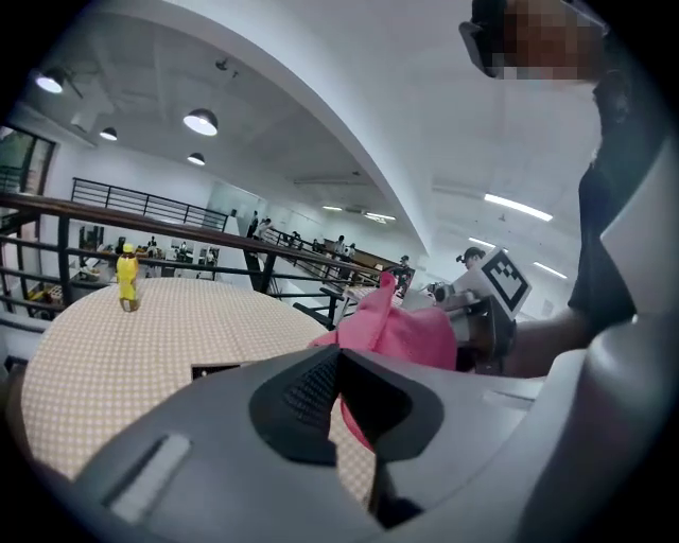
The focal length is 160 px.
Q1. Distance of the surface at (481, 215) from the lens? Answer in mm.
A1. 3854 millimeters.

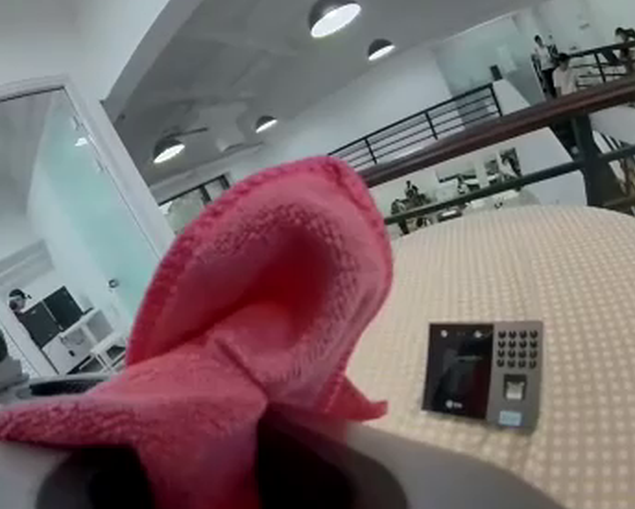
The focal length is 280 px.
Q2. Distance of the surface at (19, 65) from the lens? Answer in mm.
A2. 940 millimeters.

